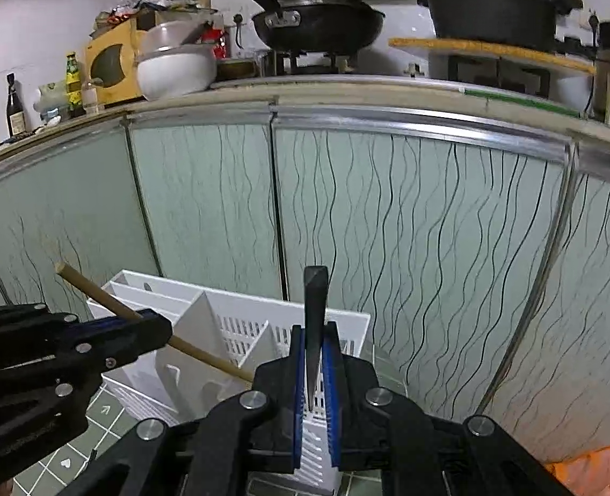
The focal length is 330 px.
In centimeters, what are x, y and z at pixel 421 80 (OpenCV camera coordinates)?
(18.4, -26.7, 45.4)

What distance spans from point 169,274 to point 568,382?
1.000 metres

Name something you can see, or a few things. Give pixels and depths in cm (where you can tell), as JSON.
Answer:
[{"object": "black chopstick", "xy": [314, 311]}, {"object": "caddy", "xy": [260, 332], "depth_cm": 25.1}]

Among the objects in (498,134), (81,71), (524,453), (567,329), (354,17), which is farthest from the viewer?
(81,71)

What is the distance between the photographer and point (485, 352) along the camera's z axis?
488 millimetres

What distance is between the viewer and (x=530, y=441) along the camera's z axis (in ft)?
1.612

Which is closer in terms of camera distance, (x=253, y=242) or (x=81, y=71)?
(x=253, y=242)

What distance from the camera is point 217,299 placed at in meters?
0.265

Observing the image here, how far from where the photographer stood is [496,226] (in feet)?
1.309

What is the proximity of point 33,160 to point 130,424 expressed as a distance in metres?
0.585

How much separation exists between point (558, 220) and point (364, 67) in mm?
793

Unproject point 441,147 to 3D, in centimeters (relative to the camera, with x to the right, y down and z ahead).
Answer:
(18.0, -13.4, 39.7)

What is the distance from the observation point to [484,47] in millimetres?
426

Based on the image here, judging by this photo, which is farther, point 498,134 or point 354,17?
point 354,17

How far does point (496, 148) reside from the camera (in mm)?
356

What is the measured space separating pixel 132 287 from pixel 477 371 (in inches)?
22.13

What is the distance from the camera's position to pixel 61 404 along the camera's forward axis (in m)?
0.081

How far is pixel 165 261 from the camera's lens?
2.898 feet
